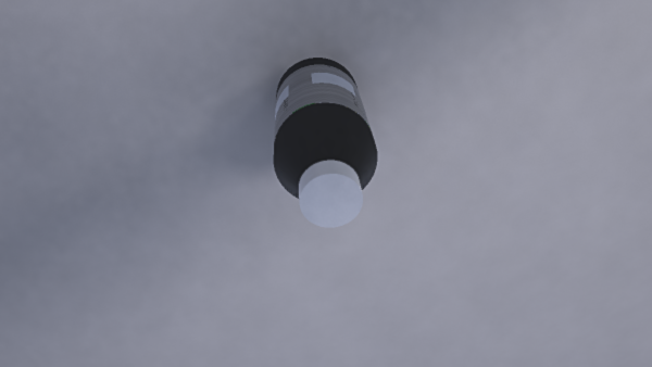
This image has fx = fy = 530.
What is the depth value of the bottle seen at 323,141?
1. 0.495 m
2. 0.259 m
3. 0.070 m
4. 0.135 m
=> 2
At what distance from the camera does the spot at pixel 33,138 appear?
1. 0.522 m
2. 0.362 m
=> 2
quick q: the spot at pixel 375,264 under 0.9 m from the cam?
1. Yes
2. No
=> 1
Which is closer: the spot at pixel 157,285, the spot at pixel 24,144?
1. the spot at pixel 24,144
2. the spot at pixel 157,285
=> 1
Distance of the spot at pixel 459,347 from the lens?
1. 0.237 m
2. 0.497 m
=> 2
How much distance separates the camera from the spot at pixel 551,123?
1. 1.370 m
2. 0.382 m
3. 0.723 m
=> 2
